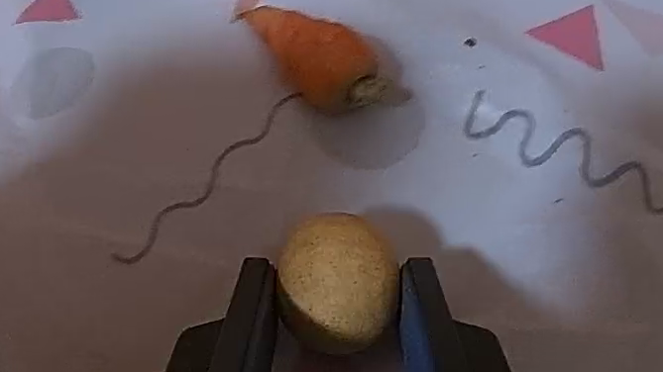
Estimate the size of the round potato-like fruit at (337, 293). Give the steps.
True span ≈ 2.7 cm
Edges: (337, 213), (337, 353)
Span in the image = 353 − 213 = 140 px
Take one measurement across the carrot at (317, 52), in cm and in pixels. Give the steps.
True span ≈ 2.3 cm
Edges: (284, 76), (352, 28)
Span in the image = √((352 − 284)² + (76 − 28)²) = 83 px
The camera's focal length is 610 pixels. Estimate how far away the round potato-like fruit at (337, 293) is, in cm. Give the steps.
Distance = focal length × true span / span in the image = 610 × 2.7 / 140 = 11.8 cm
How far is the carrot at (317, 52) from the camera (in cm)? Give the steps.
Distance = focal length × true span / span in the image = 610 × 2.3 / 83 = 16.9 cm
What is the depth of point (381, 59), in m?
0.17
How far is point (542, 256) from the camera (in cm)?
12.8
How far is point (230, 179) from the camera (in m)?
0.15
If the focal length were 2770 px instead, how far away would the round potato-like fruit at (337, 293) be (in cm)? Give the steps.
Distance = focal length × true span / span in the image = 2770 × 2.7 / 140 = 53.4 cm
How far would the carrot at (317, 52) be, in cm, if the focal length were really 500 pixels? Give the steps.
Distance = focal length × true span / span in the image = 500 × 2.3 / 83 = 13.9 cm
